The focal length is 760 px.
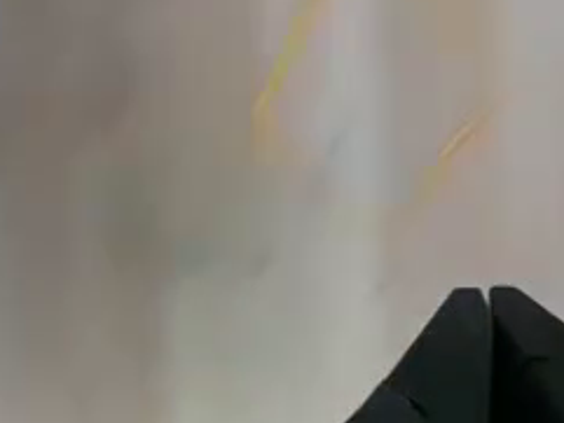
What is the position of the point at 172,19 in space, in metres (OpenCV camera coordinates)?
(-0.046, -0.083, 0.333)

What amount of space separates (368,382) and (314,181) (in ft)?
0.275

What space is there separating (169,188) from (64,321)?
0.254ft

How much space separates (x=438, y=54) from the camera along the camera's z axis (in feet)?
0.958

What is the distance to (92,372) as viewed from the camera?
350 millimetres

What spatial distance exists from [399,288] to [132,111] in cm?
13.9

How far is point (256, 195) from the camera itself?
1.053 ft

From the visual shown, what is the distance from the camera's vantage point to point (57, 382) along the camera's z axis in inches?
14.04

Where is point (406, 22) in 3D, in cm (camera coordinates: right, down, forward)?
(5.0, -7.6, 29.6)

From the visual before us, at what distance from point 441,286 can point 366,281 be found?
0.100 feet

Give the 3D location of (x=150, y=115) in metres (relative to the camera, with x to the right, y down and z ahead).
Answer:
(-0.055, -0.042, 0.338)

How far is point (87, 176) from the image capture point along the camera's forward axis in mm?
349

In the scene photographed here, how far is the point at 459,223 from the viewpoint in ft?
0.953

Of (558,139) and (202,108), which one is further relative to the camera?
(202,108)

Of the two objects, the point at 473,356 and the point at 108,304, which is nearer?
the point at 473,356

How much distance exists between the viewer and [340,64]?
30.7 centimetres

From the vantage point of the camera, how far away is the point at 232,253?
0.325 m

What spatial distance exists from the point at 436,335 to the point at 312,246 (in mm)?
226

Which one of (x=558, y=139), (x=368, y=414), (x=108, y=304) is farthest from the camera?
(x=108, y=304)

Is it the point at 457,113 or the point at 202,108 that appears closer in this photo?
the point at 457,113

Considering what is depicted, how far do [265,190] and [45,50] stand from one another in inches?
4.81

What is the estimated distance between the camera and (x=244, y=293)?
1.062 feet

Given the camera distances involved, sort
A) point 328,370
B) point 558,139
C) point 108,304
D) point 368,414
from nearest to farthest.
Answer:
point 368,414 < point 558,139 < point 328,370 < point 108,304
